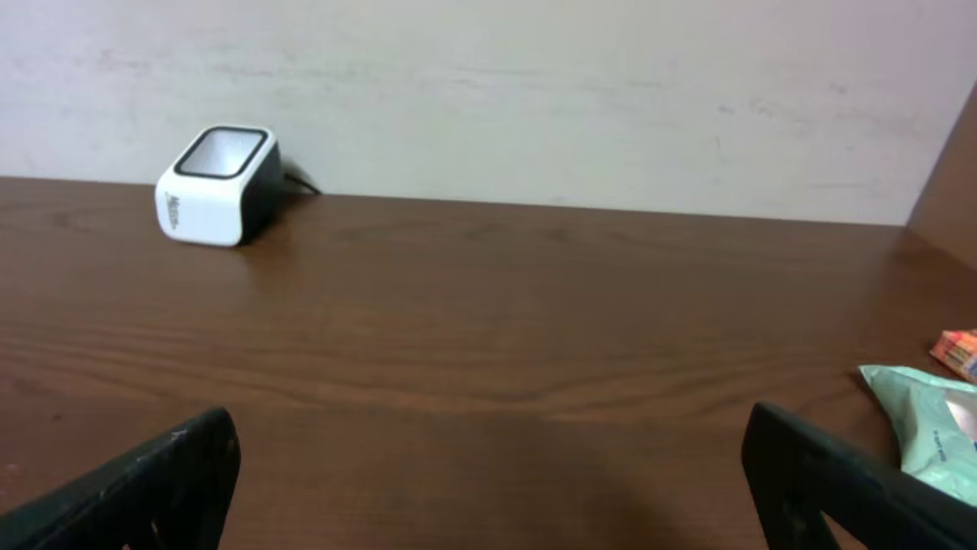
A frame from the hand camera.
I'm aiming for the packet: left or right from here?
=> Right.
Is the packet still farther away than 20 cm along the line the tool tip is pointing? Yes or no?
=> No.
